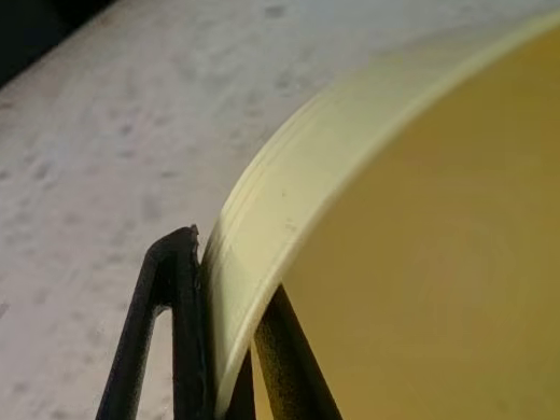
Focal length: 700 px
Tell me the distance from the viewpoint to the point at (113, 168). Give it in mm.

137 millimeters

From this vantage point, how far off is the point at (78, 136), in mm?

134 millimeters

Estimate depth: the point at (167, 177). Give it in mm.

140 millimeters

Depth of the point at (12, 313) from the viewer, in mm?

139 millimeters

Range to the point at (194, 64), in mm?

149 millimeters

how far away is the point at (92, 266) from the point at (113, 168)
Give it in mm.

21 millimeters

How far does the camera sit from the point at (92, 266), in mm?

140 millimeters

